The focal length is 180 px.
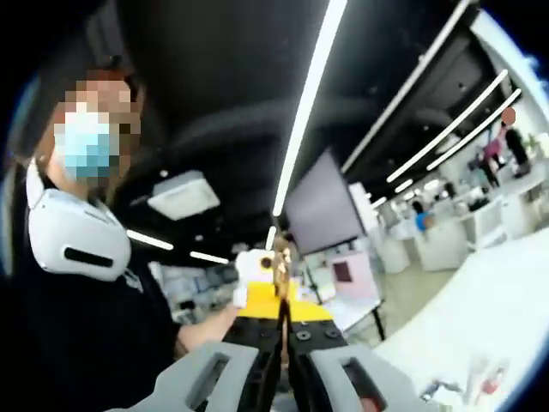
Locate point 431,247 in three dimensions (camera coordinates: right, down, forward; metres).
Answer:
(2.209, 0.497, 2.088)

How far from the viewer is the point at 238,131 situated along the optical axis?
2.153m

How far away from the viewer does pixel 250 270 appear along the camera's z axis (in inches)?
9.93

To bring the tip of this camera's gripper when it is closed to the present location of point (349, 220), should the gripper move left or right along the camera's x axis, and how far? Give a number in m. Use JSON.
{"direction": "right", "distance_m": 0.213}

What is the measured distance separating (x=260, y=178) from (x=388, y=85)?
2779 millimetres

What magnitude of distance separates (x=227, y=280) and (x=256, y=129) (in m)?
4.885

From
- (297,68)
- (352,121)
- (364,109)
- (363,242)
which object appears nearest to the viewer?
(297,68)

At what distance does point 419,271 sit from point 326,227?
307.7 centimetres

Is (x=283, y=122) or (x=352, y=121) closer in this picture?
(x=283, y=122)

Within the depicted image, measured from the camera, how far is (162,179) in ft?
7.347

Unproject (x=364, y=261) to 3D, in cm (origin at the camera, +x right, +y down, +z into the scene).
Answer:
(32.9, 19.2, 68.8)

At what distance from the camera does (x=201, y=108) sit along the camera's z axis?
163.8 cm

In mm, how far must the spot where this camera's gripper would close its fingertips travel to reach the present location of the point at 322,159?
648

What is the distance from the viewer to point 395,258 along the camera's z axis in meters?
3.181

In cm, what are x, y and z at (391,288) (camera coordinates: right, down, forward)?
(185.1, 129.1, 260.8)

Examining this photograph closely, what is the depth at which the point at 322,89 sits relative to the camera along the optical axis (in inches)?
75.09

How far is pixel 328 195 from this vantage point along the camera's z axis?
0.707 meters

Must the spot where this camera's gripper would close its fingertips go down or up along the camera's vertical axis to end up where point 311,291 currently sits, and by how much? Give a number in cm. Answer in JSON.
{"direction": "down", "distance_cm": 61.8}

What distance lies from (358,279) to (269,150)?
2.425 meters

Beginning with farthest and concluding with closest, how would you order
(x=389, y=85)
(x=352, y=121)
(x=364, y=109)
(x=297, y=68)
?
1. (x=352, y=121)
2. (x=364, y=109)
3. (x=389, y=85)
4. (x=297, y=68)

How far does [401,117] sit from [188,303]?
7.125 m

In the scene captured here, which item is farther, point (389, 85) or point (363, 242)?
point (363, 242)

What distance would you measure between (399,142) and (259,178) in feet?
10.665

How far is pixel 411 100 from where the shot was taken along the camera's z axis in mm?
2018

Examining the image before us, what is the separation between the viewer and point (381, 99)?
87.37 inches

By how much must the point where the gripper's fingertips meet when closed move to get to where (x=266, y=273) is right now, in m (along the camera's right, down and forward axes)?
(-0.039, 0.029, 0.125)

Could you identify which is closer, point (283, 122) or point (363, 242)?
point (283, 122)
